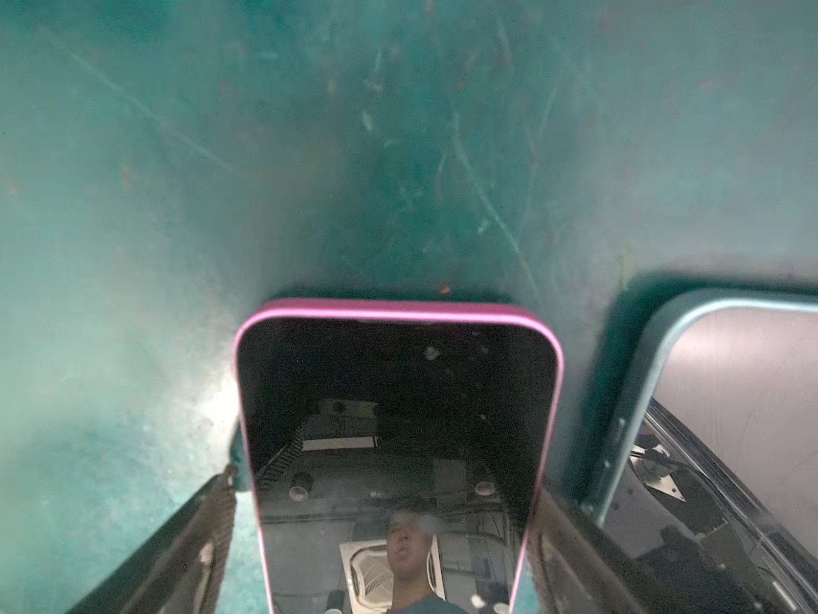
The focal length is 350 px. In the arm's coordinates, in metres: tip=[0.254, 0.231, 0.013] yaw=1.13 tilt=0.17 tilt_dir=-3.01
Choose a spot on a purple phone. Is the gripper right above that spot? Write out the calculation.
Purple phone: at (397, 412)
Spot straight below the gripper: (374, 493)
Error right in the picture ≈ 0.006 m
Error up in the picture ≈ 0.026 m
Picture right, in the arm's axes = (cos(yaw), sin(yaw)) = (cos(1.13), sin(1.13)) = (0.427, 0.904)
Picture up, in the arm's axes = (-sin(yaw), cos(yaw)) = (-0.904, 0.427)
Move = error right × picture right + error up × picture up = 0.006 × (0.427, 0.904) + 0.026 × (-0.904, 0.427) = (-0.021, 0.017) m
New position = tip + move = (0.254, 0.231) + (-0.021, 0.017) = (0.233, 0.248) m
Length of the move = √((-0.021)² + 0.017²) = 0.027 m
Lined up (within 0.02 m)? 0.027 ≥ 0.02, so no
